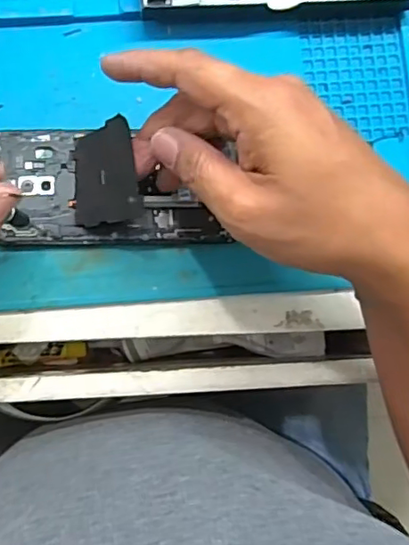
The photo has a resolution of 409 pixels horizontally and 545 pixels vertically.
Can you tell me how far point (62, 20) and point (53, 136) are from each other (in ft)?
0.263

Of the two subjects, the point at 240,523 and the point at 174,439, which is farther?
the point at 174,439

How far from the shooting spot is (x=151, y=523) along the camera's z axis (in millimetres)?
299

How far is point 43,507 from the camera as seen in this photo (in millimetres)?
300

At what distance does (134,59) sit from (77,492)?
0.230 meters

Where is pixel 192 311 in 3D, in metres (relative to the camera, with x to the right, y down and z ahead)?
(-0.010, 0.023, 0.362)

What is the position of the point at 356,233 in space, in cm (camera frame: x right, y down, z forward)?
(6.2, -1.7, 25.9)

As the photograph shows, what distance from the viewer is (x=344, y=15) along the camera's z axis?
0.392 meters

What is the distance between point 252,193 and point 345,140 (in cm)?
4.6

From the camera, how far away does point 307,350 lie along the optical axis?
431 millimetres

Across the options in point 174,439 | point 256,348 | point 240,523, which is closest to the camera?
point 240,523

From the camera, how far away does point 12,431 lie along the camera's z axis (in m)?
0.483

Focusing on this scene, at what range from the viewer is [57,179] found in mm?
345

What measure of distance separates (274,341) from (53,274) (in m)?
0.170

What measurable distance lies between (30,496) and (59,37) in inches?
11.14

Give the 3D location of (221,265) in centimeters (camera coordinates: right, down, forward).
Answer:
(0.8, -0.5, 36.4)

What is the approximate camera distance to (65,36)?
361 millimetres

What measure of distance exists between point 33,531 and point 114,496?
4.6 centimetres

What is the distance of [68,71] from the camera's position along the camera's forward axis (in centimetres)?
35.8

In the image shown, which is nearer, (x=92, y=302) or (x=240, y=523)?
(x=240, y=523)

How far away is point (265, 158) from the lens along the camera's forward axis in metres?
0.255

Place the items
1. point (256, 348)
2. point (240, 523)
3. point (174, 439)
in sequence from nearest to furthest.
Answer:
point (240, 523), point (174, 439), point (256, 348)

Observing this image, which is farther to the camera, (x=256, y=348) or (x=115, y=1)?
(x=256, y=348)
